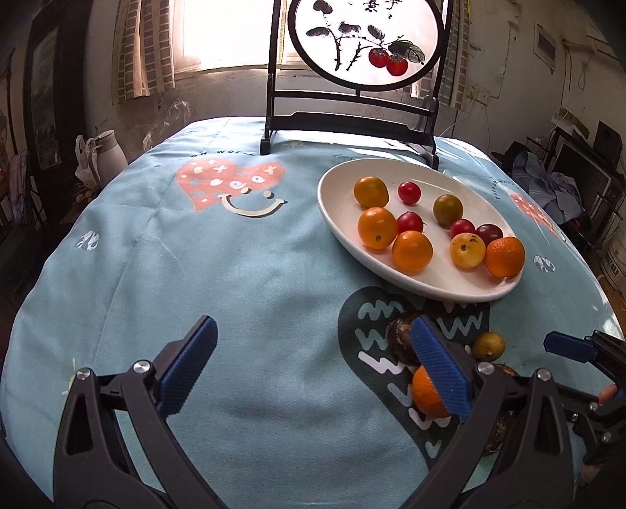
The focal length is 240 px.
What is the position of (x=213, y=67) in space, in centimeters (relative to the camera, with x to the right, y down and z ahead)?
(-44.3, -80.0, 77.3)

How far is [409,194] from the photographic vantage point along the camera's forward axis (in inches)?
11.23

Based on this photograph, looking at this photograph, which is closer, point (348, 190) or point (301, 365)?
point (301, 365)

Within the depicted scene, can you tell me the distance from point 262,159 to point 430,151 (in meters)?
0.351

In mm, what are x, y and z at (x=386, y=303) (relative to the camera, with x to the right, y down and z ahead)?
(58, 43, 180)

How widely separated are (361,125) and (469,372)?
0.485m

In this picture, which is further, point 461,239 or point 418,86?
point 418,86

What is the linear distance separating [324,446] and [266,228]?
0.666 ft

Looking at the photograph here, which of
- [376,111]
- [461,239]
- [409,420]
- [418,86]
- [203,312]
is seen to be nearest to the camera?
[409,420]

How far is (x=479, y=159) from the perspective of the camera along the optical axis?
51.5cm

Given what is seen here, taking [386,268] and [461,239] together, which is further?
[461,239]

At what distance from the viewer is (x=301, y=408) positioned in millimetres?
123

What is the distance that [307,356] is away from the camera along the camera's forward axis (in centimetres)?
15.1

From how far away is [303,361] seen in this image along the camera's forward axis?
0.486 feet

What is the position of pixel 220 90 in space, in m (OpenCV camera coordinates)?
(-0.418, -0.708, 0.853)

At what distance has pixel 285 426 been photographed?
0.114 m

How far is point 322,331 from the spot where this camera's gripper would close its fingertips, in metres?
0.041

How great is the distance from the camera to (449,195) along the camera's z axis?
0.835 ft

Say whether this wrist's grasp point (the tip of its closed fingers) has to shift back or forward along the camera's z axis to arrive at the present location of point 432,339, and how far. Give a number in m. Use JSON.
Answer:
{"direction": "back", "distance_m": 0.042}

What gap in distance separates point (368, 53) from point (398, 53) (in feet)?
0.196

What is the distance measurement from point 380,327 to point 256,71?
1.099 metres

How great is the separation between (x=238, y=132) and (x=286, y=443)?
555 millimetres

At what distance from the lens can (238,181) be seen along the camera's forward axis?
303 mm

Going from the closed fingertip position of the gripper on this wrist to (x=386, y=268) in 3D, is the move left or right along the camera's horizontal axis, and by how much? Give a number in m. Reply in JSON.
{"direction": "right", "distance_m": 0.054}

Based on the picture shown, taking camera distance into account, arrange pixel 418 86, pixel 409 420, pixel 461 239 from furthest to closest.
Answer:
pixel 418 86
pixel 461 239
pixel 409 420

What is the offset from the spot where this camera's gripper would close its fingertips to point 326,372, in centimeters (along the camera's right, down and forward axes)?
(0.9, 4.8, 1.4)

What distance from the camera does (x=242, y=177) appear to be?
1.023 ft
